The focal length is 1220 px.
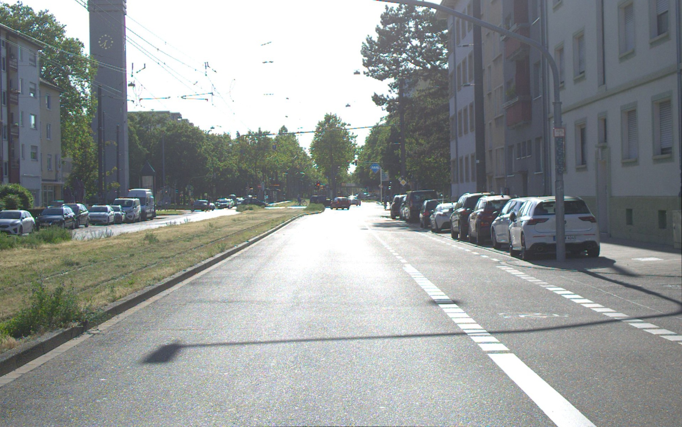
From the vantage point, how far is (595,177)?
42.4 metres

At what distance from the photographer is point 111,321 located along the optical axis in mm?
14349

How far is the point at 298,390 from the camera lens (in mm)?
9635

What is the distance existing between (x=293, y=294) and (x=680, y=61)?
53.7ft

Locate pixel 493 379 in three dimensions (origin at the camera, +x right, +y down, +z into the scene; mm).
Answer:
(1297, 1409, 10167)

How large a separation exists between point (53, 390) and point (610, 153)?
1254 inches

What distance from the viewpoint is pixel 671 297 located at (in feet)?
59.0

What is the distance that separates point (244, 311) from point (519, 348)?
529cm

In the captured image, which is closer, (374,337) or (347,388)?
(347,388)

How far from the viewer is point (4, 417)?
28.0ft

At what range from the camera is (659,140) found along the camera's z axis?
33.7 meters

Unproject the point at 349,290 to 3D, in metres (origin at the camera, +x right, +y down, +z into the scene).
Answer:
(0.18, 1.31, 19.83)

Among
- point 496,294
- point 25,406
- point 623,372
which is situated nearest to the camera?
point 25,406

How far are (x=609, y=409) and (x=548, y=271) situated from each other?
15.5 meters

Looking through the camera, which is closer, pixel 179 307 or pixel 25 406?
pixel 25 406

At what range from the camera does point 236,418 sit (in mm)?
8422

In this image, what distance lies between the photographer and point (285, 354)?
466 inches

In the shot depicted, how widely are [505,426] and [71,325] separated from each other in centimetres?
662

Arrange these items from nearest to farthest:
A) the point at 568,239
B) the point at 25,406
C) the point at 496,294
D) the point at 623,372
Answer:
the point at 25,406, the point at 623,372, the point at 496,294, the point at 568,239

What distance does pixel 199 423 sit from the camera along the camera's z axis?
26.9ft

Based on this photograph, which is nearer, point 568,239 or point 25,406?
point 25,406

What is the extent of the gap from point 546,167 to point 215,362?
42020mm

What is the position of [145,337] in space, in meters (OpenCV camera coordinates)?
(-2.12, 1.40, 13.34)
